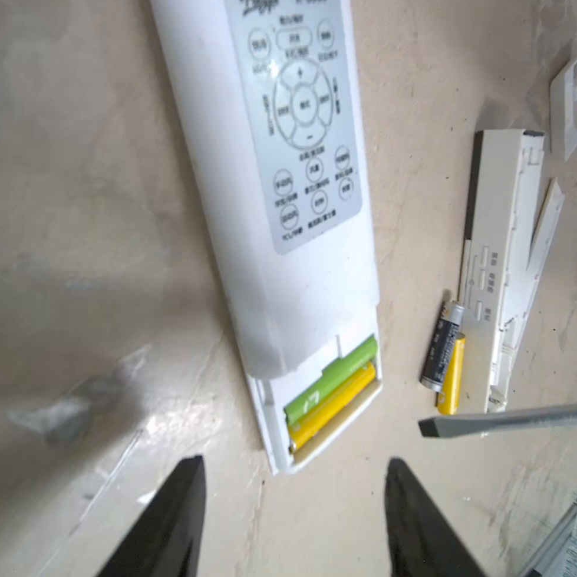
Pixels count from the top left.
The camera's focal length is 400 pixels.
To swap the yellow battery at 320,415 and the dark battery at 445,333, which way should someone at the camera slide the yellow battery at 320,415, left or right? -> right
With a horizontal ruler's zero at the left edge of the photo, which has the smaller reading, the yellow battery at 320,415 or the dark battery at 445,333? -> the yellow battery
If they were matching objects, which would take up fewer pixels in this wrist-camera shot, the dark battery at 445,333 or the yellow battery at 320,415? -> the dark battery
